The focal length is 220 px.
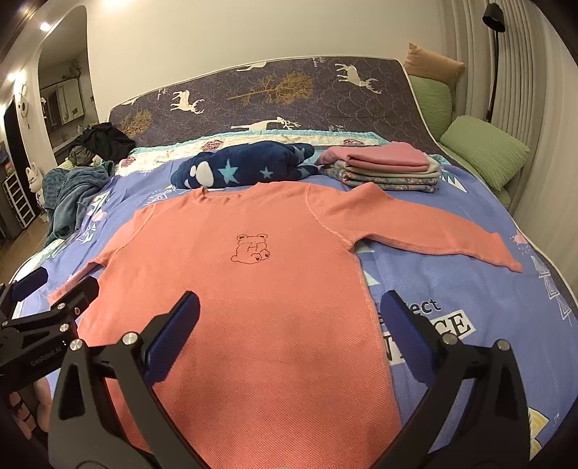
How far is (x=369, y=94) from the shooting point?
38.03 inches

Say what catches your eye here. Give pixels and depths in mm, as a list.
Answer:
- star blanket [245, 165]: 438 mm

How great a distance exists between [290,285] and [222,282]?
8.1 centimetres

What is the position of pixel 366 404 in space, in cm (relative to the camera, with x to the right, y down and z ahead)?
(6.2, 14.2, 13.0)

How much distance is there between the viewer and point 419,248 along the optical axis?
261mm

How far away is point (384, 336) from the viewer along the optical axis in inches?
7.15

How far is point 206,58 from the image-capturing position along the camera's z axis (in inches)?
39.35

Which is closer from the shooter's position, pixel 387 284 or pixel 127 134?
pixel 387 284

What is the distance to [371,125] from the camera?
926 mm

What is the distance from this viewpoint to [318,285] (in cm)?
23.4

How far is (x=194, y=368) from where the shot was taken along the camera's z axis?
0.535 feet

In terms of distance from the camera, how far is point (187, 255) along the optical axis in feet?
0.93

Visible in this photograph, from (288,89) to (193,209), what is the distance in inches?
37.30

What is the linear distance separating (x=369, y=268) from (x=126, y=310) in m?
0.31

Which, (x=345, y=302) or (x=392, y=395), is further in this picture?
(x=345, y=302)

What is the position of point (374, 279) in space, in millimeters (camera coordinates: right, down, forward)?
(97, 57, 238)

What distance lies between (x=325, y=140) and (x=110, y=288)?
0.83 metres

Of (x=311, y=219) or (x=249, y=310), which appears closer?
(x=249, y=310)
